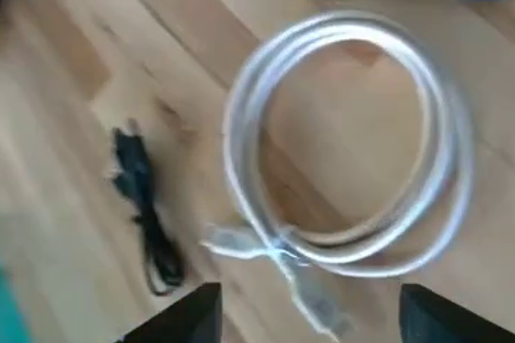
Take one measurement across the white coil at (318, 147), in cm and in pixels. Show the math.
Real size ≈ 15.2 cm
Opposite edges: (234, 84), (448, 245)
Size in pixels = √((448 − 234)² + (245 − 84)²) = 268 px
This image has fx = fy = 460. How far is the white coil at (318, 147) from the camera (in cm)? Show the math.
Depth = focal length × real size / size in pixels = 460 × 15.2 / 268 = 26.1 cm
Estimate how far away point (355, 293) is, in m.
0.255
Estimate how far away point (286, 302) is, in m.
0.275
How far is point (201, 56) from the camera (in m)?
0.322
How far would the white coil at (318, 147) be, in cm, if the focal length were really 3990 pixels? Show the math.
Depth = focal length × real size / size in pixels = 3990 × 15.2 / 268 = 226.3 cm
